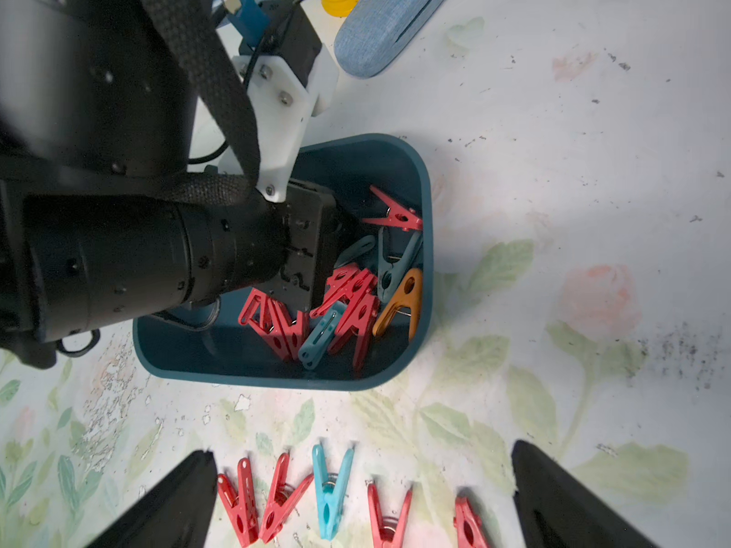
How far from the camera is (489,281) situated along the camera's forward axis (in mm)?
235

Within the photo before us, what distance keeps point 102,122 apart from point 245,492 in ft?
0.828

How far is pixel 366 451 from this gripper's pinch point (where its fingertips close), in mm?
151

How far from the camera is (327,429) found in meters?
0.241

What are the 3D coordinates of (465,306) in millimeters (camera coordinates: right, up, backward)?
(75, -23, -235)

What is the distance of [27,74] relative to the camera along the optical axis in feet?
0.259

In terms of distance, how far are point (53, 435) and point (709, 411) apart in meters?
0.586

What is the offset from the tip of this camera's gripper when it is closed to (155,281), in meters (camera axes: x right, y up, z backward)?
(-0.082, 0.051, -0.027)

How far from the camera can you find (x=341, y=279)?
0.849 feet

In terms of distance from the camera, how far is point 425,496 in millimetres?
207

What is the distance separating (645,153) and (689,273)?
0.085 meters

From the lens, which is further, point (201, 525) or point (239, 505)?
point (239, 505)

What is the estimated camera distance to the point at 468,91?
0.289 metres

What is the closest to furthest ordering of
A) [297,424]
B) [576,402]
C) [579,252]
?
1. [576,402]
2. [579,252]
3. [297,424]

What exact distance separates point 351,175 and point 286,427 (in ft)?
0.667

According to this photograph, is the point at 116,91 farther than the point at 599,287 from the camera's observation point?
No

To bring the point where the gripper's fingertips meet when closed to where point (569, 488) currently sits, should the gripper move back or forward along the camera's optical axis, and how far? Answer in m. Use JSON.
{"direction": "back", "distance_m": 0.020}

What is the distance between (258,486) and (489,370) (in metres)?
0.203

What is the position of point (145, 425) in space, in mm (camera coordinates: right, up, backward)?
(-222, -143, -298)

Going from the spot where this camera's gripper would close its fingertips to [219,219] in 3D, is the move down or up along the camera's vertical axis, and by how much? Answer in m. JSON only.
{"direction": "up", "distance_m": 0.077}

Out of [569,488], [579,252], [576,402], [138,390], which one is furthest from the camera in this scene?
[138,390]

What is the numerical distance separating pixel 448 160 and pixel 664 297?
0.174m

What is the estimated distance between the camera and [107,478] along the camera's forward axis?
29.5cm

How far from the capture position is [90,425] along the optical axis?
0.323 meters

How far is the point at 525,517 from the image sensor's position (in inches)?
3.37

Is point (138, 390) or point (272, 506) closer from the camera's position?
point (272, 506)

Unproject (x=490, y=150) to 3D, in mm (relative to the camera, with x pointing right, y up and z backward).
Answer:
(104, 97, -265)
